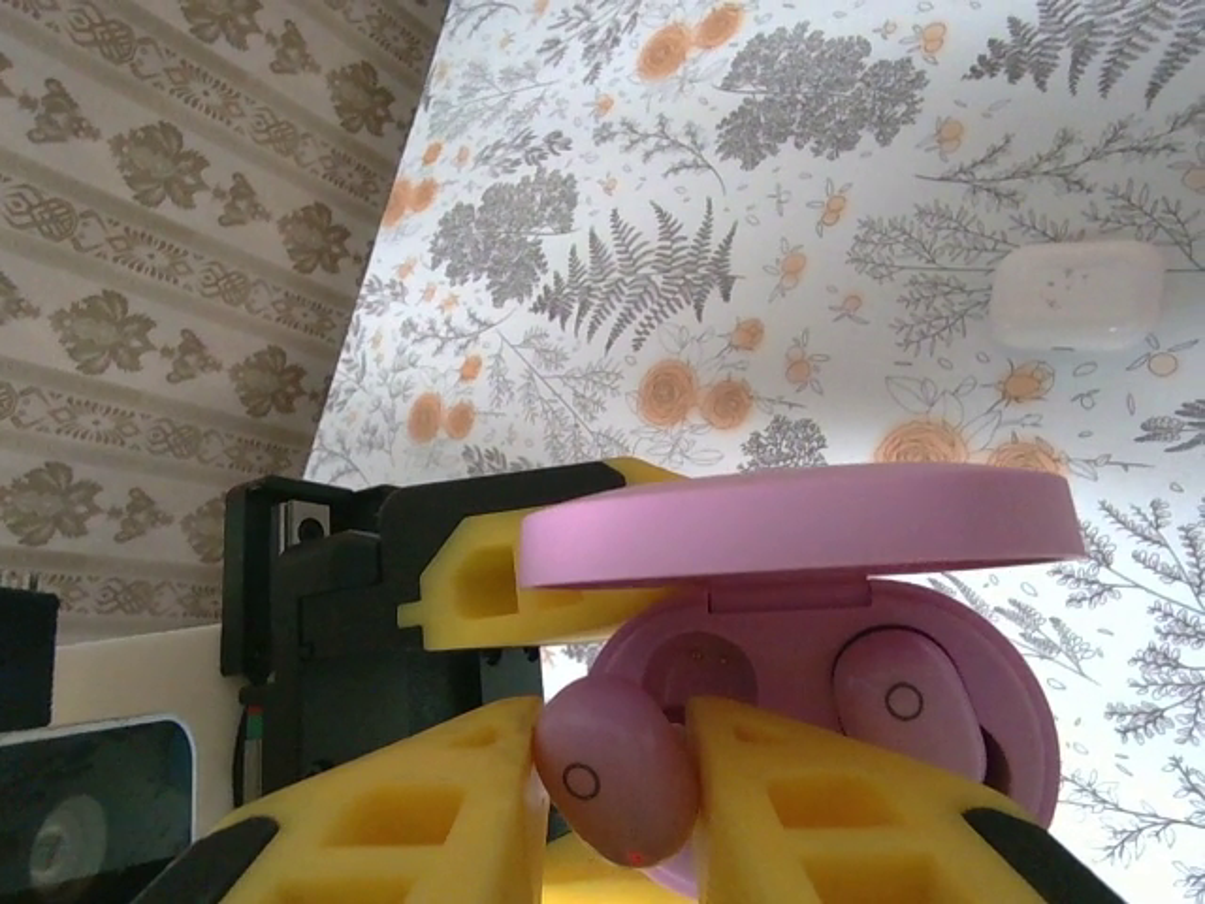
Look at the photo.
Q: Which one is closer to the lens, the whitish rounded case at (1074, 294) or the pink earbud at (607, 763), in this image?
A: The pink earbud.
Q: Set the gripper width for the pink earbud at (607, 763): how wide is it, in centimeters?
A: Around 2.1 cm.
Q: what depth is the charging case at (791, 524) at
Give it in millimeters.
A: Around 63 mm.
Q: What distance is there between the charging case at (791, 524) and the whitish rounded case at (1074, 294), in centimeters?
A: Around 29.1 cm.
